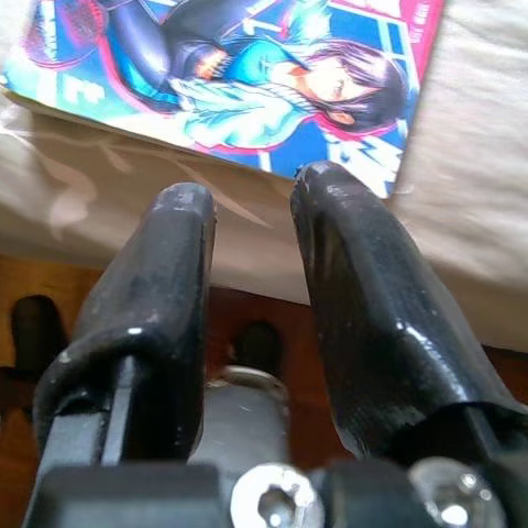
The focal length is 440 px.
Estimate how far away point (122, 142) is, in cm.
25.0
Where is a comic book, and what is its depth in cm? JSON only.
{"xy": [273, 87], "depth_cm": 24.1}
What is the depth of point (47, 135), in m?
0.256
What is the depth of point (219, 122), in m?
0.242
